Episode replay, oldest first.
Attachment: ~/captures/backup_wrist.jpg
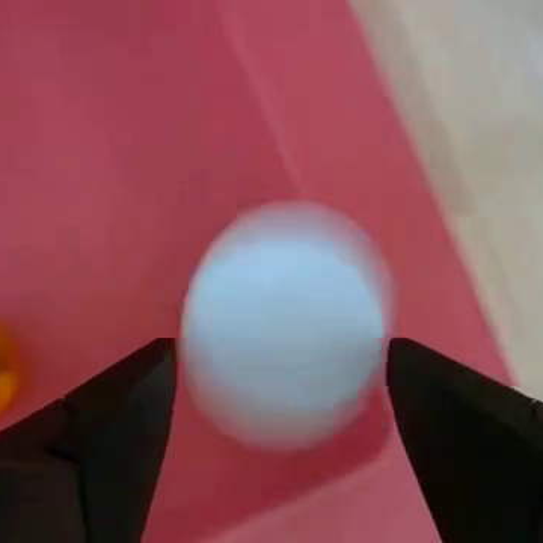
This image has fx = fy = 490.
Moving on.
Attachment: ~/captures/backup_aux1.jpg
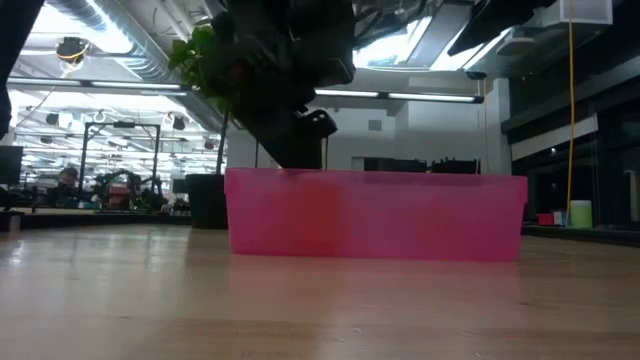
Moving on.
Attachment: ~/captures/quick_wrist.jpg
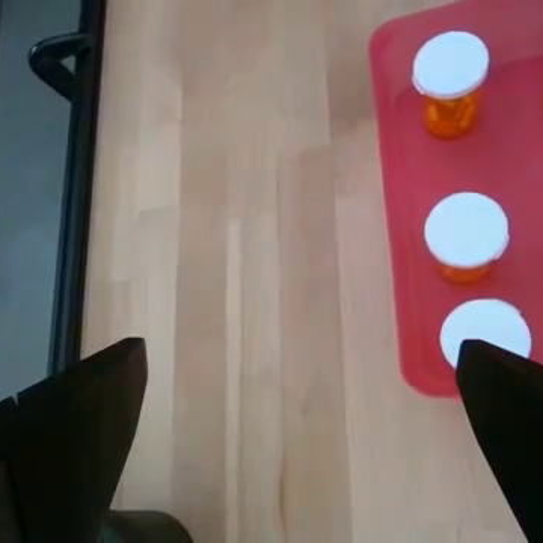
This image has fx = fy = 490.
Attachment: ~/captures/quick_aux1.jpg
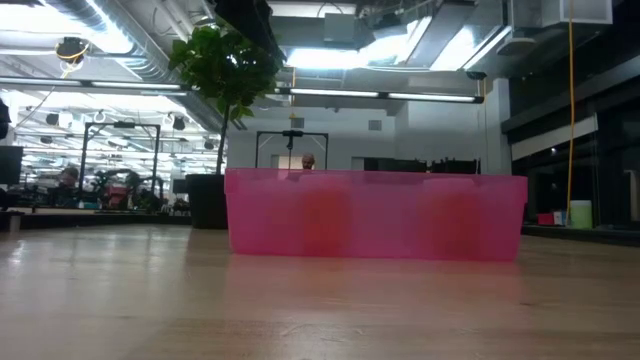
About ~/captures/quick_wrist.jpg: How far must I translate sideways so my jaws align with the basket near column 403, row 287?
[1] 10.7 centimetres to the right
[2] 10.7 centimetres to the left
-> 1
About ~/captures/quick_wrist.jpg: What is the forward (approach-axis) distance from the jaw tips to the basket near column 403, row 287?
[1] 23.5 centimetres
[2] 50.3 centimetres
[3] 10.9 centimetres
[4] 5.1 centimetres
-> 1
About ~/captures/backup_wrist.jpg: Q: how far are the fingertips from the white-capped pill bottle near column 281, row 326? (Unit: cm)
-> 1.1 centimetres
